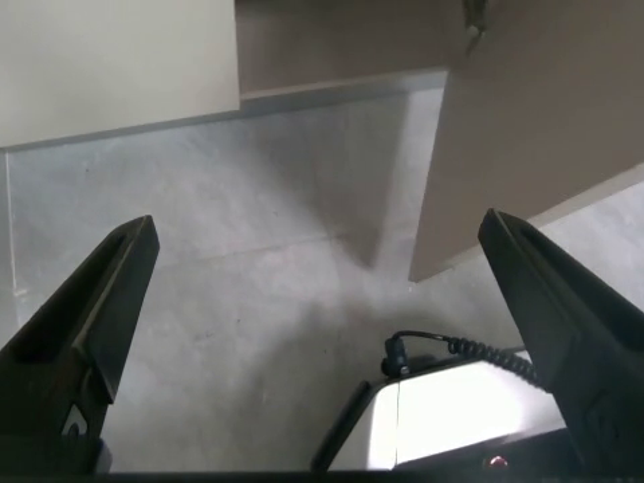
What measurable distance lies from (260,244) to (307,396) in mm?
271

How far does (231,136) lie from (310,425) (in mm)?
535

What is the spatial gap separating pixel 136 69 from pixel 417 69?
447 millimetres

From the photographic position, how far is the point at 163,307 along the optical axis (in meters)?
0.722

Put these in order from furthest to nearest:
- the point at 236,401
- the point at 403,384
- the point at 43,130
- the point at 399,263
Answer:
the point at 399,263, the point at 236,401, the point at 43,130, the point at 403,384

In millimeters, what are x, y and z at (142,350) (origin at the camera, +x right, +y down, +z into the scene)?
(-297, 181, 700)

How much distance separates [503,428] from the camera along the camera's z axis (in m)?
0.521

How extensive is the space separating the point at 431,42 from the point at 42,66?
60.0cm

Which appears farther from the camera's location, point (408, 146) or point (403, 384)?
point (408, 146)

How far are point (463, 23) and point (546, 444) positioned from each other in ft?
2.006

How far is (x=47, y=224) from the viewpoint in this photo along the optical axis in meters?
0.715

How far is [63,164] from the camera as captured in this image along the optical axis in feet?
2.447

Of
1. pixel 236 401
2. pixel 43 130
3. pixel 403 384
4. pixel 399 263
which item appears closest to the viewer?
pixel 403 384

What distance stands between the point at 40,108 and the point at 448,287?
713 mm

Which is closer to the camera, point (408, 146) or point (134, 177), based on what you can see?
point (134, 177)

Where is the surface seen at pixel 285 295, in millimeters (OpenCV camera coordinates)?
(-66, 95, 762)

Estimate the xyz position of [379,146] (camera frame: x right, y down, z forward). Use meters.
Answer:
(0.108, -0.183, 0.864)

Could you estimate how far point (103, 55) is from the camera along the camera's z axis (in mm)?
514

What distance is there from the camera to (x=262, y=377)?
0.724 meters

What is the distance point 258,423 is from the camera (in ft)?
2.314

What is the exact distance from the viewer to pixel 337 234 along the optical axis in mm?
805

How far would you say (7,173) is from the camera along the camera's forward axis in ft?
2.373

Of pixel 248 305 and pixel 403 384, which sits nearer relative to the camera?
pixel 403 384
